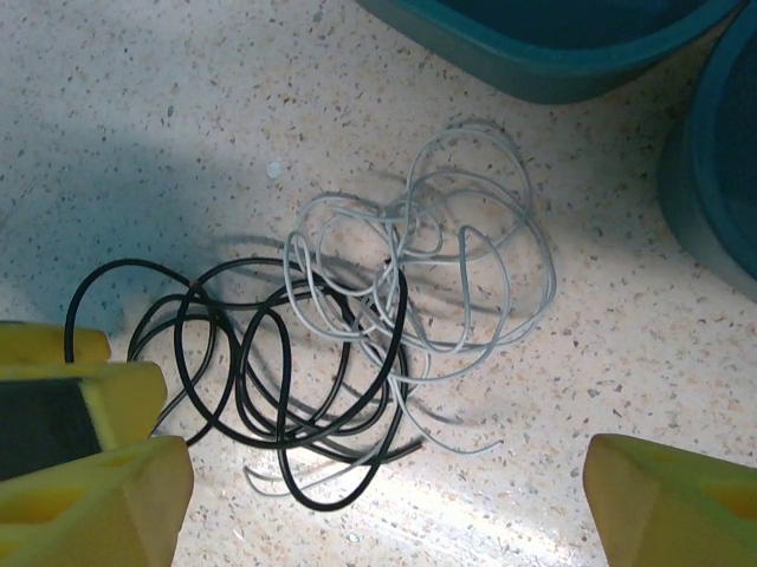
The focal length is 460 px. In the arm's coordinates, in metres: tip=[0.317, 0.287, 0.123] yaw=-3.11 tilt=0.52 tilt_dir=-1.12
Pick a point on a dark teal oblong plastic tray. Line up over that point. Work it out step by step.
Dark teal oblong plastic tray: at (574, 64)
Going straight down, the gripper lands at: (443, 370)
Error right in the picture ≈ 0.043 m
Error up in the picture ≈ 0.095 m
Picture right, in the arm's axes = (cos(yaw), sin(yaw)) = (cos(-3.11), sin(-3.11)) = (-1.000, -0.032)
Picture up, in the arm's axes = (-sin(yaw), cos(yaw)) = (0.032, -1.000)
Move = error right * picture right + error up * picture up = 0.043 * (-1.000, -0.032) + 0.095 * (0.032, -1.000) = (-0.040, -0.096) m
Target = tip + move = (0.317, 0.287) + (-0.040, -0.096) = (0.277, 0.191) m
Length of the move = sqrt((-0.040)^2 + (-0.096)^2) = 0.104 m
Lined up to begin with (within 0.02 m)? 0.104 >= 0.02, so no
